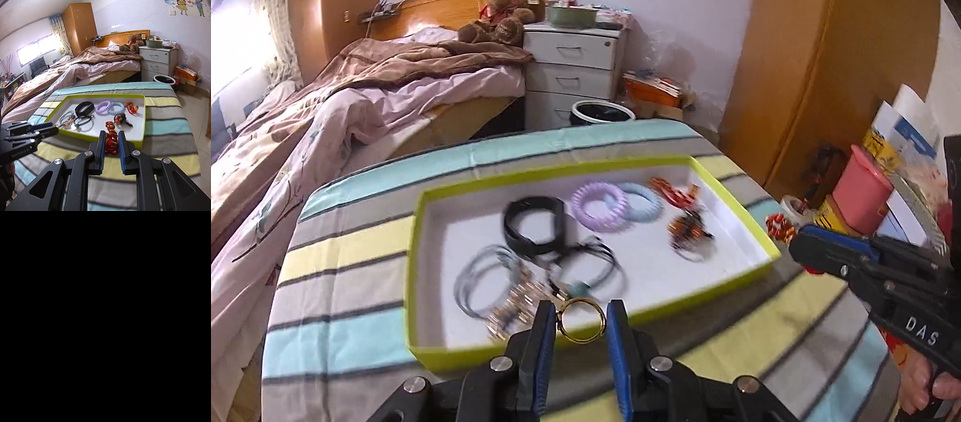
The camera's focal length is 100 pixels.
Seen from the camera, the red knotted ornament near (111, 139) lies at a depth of 11.9 cm.
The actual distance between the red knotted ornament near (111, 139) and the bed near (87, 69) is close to 88.0 cm.
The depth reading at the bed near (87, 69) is 89.2 cm.
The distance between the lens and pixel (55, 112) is 31.2 cm.
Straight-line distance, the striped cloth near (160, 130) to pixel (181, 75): 120.2 cm.
